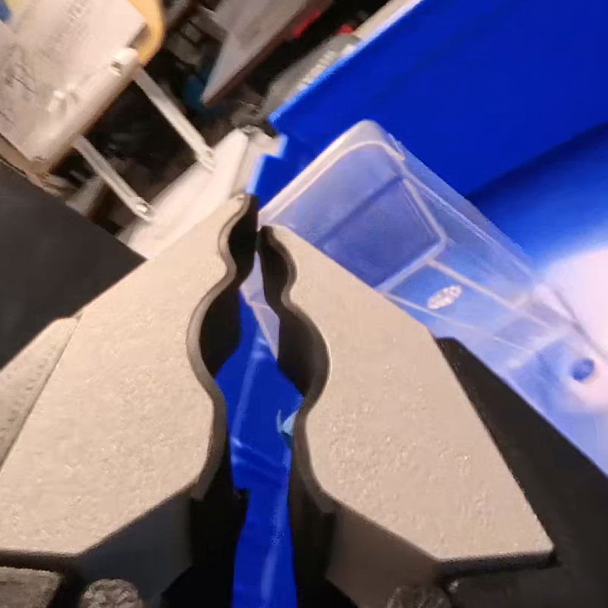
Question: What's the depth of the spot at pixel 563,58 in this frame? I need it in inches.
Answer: 10.8 inches

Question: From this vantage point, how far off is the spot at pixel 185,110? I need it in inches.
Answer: 185.2 inches

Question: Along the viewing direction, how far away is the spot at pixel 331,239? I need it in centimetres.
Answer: 16.7 centimetres

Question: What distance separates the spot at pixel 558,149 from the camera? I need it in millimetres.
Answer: 304 millimetres

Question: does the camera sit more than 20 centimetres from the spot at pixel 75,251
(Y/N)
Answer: Y

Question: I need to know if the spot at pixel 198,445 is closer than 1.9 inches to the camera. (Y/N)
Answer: N

